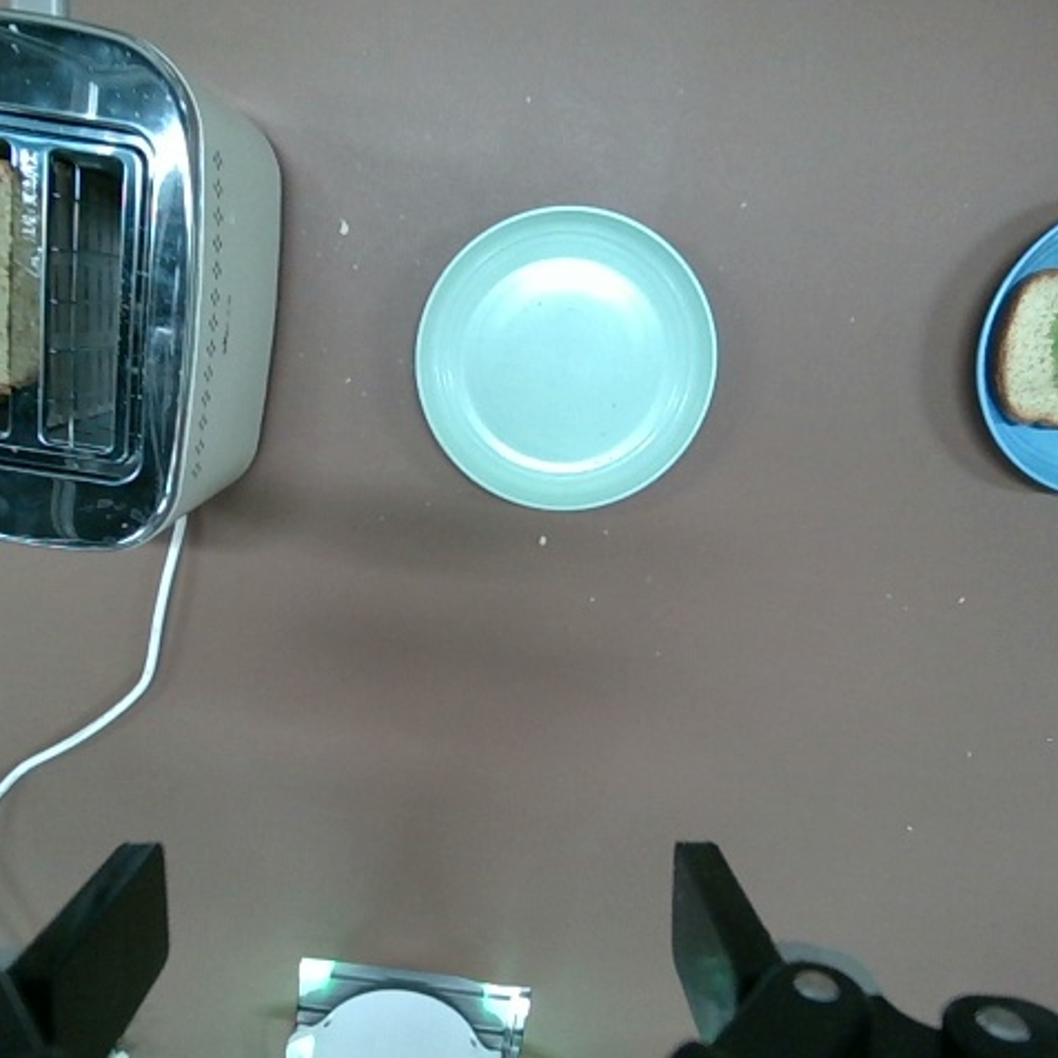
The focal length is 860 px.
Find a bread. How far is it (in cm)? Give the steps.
Position in the image: (1034, 398)
Opposite edges: (1044, 271), (1051, 424)
Size in pixels = √((1051 − 1044)² + (424 − 271)²) = 153 px
Real size ≈ 10.1 cm
Depth = focal length × real size / size in pixels = 860 × 10.1 / 153 = 56.8 cm
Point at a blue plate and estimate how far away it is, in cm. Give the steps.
Position in the image: (566, 342)
Opposite edges: (565, 207), (565, 509)
Size in pixels = 509 − 207 = 302 px
Real size ≈ 19.8 cm
Depth = focal length × real size / size in pixels = 860 × 19.8 / 302 = 56.4 cm
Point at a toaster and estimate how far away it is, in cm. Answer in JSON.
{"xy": [147, 191], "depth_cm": 39.6}
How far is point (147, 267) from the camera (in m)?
0.404
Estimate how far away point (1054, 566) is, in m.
0.625
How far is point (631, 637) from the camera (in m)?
0.644
